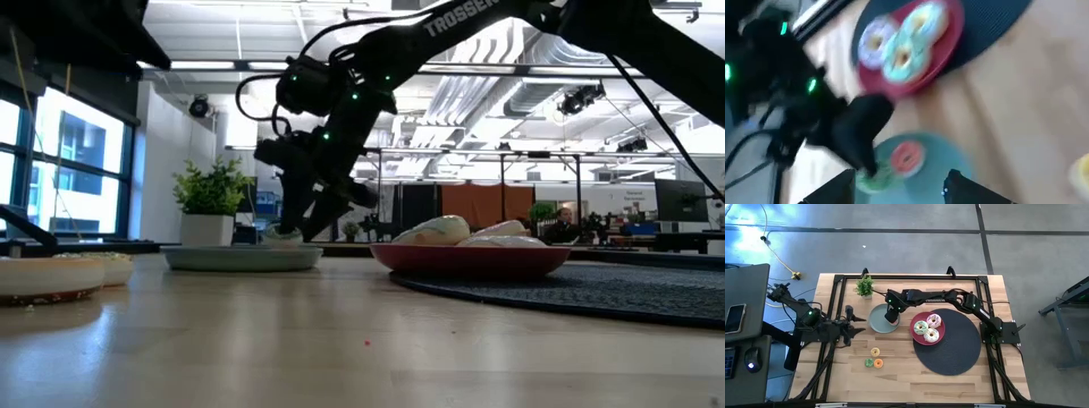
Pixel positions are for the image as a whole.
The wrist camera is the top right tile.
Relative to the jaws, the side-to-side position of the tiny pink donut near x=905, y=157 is 22 millimeters to the right.
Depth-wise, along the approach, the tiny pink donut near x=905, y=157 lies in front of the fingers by 208 millimeters.
